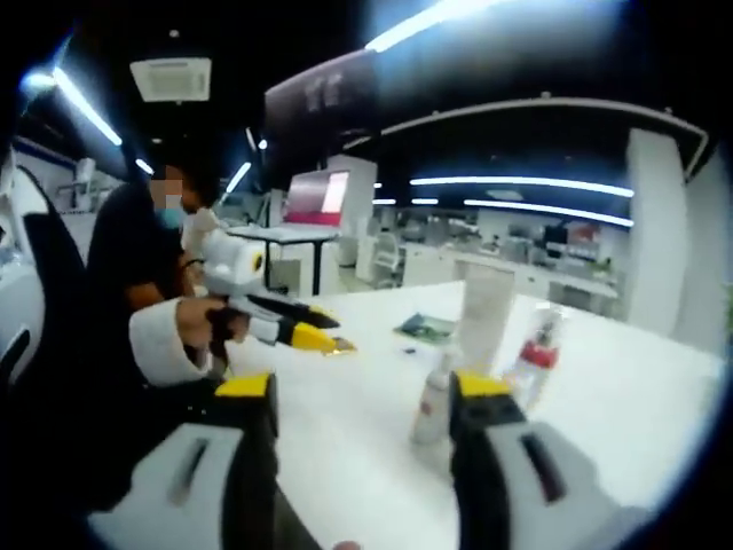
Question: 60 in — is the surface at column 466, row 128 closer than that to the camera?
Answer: No

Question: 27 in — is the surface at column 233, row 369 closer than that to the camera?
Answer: Yes

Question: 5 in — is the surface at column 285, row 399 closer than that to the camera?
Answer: No

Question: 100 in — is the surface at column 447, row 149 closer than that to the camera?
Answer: No

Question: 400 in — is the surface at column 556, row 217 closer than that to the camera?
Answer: Yes

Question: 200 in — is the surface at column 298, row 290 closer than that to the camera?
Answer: Yes

